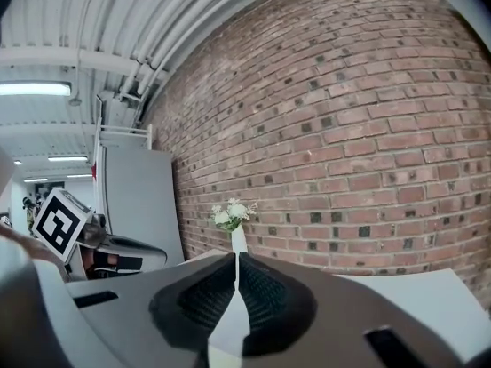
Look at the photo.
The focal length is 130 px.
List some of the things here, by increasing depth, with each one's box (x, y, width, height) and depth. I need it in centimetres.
1. white flower bouquet: [211, 198, 46, 35]; 53.8 cm
2. white vase: [231, 225, 17, 28]; 60.9 cm
3. grey cabinet: [101, 147, 84, 120]; 78.7 cm

